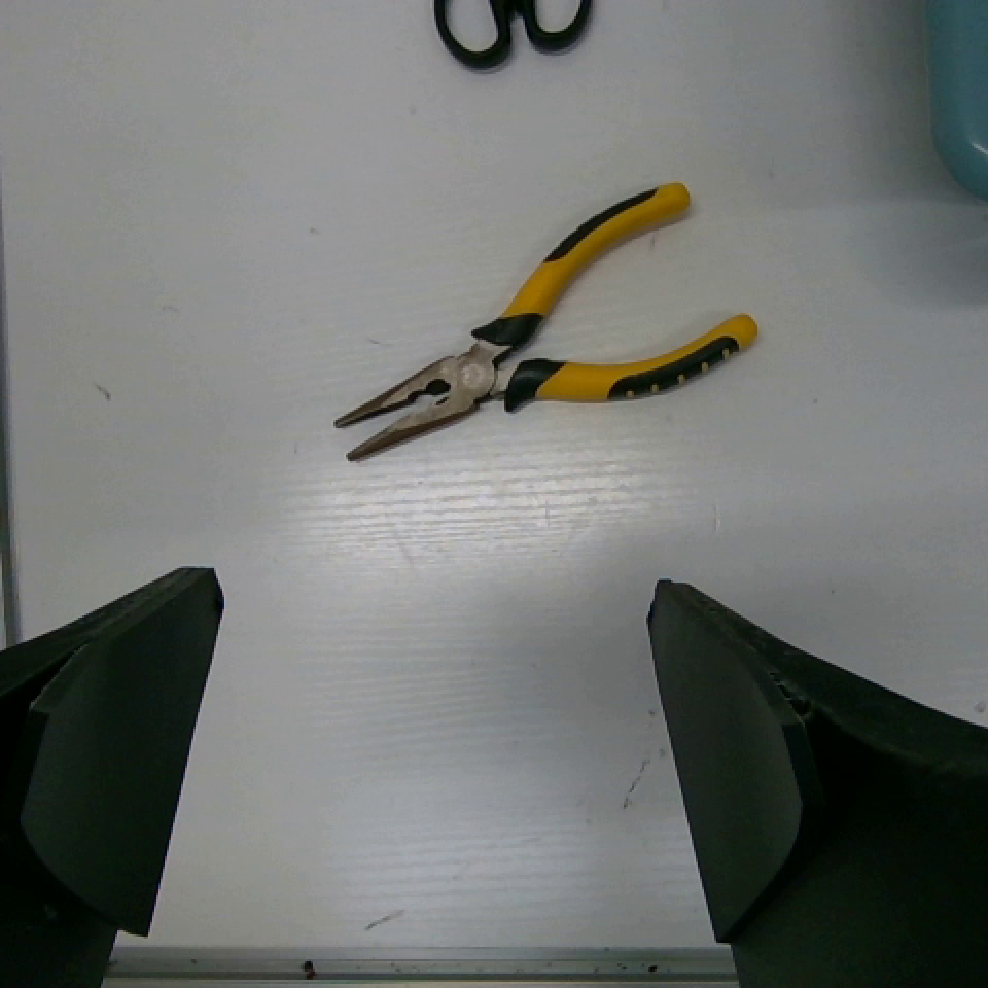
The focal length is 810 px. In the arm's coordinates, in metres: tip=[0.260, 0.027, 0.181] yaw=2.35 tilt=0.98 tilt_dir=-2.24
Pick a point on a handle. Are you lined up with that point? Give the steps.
Handle: at (536, 379)
Spot straight below the gripper: (525, 580)
Gap right in the picture ~ 0.006 m
Gap up in the picture ~ 0.076 m
Picture right, in the arm's axes = (cos(yaw), sin(yaw)) = (cos(2.35), sin(2.35)) = (-0.703, 0.711)
Picture up, in the arm's axes = (-sin(yaw), cos(yaw)) = (-0.711, -0.703)
Move = gap right * picture right + gap up * picture up = 0.006 * (-0.703, 0.711) + 0.076 * (-0.711, -0.703) = (-0.058, -0.049) m
New position = tip + move = (0.260, 0.027) + (-0.058, -0.049) = (0.202, -0.022) m
Length of the move = sqrt((-0.058)**2 + (-0.049)**2) = 0.076 m
Lined up (within 0.02 m)? 0.076 >= 0.02, so no
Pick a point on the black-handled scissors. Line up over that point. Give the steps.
Black-handled scissors: at (550, 42)
Spot straight below the gripper: (525, 580)
Gap right in the picture ~ 0.013 m
Gap up in the picture ~ 0.214 m
Picture right, in the arm's axes = (cos(yaw), sin(yaw)) = (cos(2.35), sin(2.35)) = (-0.703, 0.711)
Picture up, in the arm's axes = (-sin(yaw), cos(yaw)) = (-0.711, -0.703)
Move = gap right * picture right + gap up * picture up = 0.013 * (-0.703, 0.711) + 0.214 * (-0.711, -0.703) = (-0.161, -0.141) m
New position = tip + move = (0.260, 0.027) + (-0.161, -0.141) = (0.099, -0.114) m
Length of the move = sqrt((-0.161)**2 + (-0.141)**2) = 0.214 m
Already lined up (within 0.02 m)? 0.214 >= 0.02, so no
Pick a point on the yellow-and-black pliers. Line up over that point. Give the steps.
Yellow-and-black pliers: at (468, 379)
Spot straight below the gripper: (525, 580)
Gap right in the picture ~ -0.020 m
Gap up in the picture ~ 0.078 m
Picture right, in the arm's axes = (cos(yaw), sin(yaw)) = (cos(2.35), sin(2.35)) = (-0.703, 0.711)
Picture up, in the arm's axes = (-sin(yaw), cos(yaw)) = (-0.711, -0.703)
Move = gap right * picture right + gap up * picture up = -0.020 * (-0.703, 0.711) + 0.078 * (-0.711, -0.703) = (-0.041, -0.069) m
New position = tip + move = (0.260, 0.027) + (-0.041, -0.069) = (0.219, -0.042) m
Length of the move = sqrt((-0.041)**2 + (-0.069)**2) = 0.080 m
Already lined up (within 0.02 m)? 0.080 >= 0.02, so no
